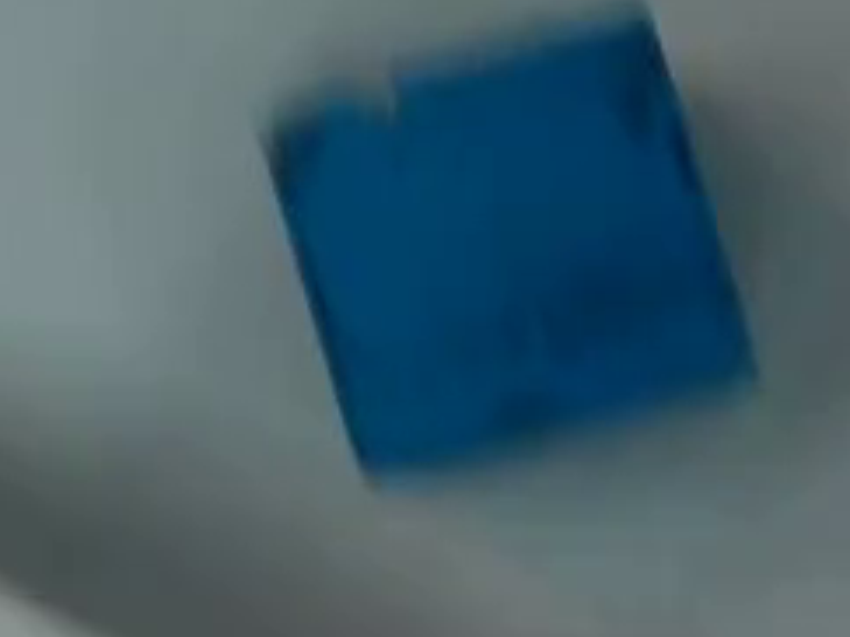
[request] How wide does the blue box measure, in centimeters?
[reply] approximately 4.9 cm
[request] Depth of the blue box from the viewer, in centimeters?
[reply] approximately 25.7 cm
